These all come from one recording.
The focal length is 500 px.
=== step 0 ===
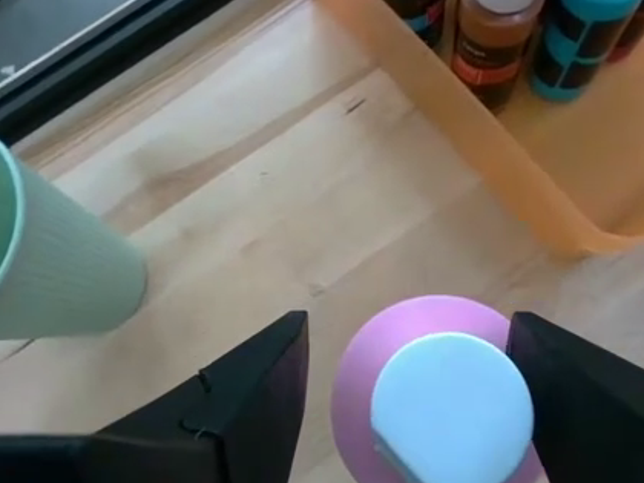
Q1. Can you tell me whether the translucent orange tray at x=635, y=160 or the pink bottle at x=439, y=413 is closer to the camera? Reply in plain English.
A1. Closer: the pink bottle

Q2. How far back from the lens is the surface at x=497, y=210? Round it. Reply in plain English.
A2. Roughly 24 centimetres from the viewpoint.

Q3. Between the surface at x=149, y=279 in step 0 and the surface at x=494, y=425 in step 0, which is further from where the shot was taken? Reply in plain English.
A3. The surface at x=149, y=279 in step 0 is further.

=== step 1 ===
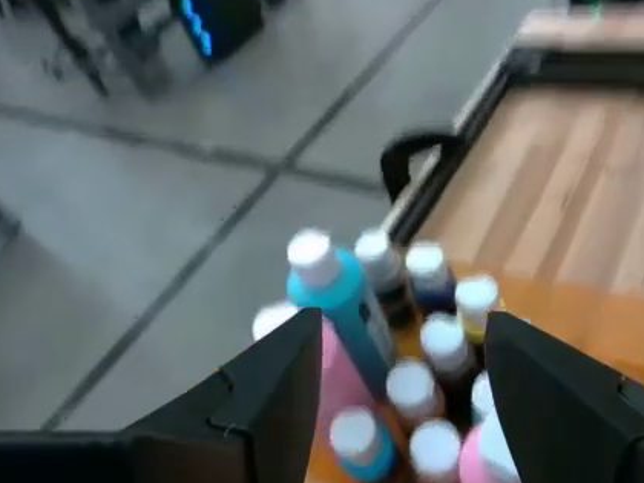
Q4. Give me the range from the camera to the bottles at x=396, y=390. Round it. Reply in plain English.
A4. Roughly 28 centimetres.

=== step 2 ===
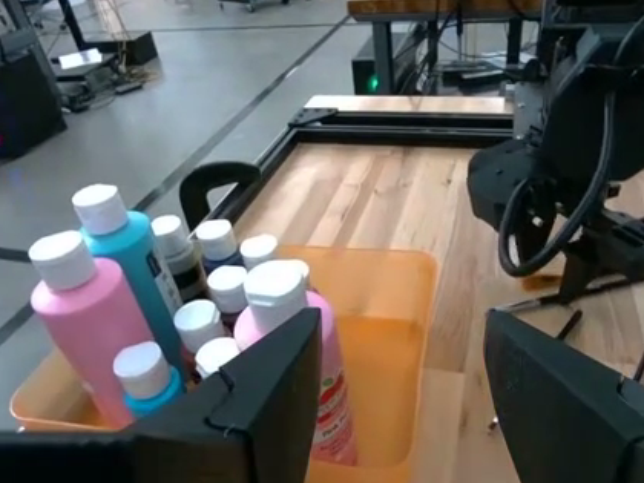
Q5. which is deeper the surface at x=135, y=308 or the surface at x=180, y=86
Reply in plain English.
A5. It's the surface at x=180, y=86.

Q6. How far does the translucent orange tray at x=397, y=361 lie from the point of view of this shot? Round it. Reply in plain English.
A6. 39 centimetres or so.

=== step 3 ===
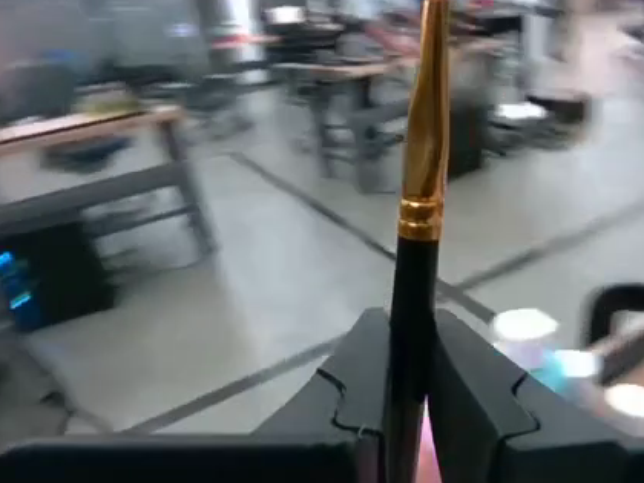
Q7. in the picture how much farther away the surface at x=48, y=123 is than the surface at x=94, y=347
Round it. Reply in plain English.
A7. Something like 46 centimetres.

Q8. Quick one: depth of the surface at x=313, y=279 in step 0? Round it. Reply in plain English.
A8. Around 25 centimetres.

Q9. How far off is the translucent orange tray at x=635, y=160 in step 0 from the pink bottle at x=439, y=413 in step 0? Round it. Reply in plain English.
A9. Approximately 22 centimetres.

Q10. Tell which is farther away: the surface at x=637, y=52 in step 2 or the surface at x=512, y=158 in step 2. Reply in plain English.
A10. The surface at x=512, y=158 in step 2, I'd say.

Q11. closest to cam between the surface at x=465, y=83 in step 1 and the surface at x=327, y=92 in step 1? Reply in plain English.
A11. I'd say the surface at x=465, y=83 in step 1.

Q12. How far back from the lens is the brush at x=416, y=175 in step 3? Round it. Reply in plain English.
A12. 8 centimetres or so.

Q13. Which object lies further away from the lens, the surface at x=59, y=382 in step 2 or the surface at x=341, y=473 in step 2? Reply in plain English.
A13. the surface at x=59, y=382 in step 2

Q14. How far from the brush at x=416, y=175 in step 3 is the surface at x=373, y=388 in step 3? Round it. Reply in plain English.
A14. Roughly 3 centimetres in a straight line.

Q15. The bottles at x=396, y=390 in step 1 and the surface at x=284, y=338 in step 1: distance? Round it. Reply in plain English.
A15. About 21 centimetres.

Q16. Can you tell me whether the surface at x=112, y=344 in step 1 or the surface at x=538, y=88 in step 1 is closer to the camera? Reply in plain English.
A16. It's the surface at x=538, y=88 in step 1.

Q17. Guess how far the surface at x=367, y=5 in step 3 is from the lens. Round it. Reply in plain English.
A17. About 359 centimetres.

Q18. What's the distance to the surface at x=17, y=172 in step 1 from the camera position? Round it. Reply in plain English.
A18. 313 centimetres, roughly.

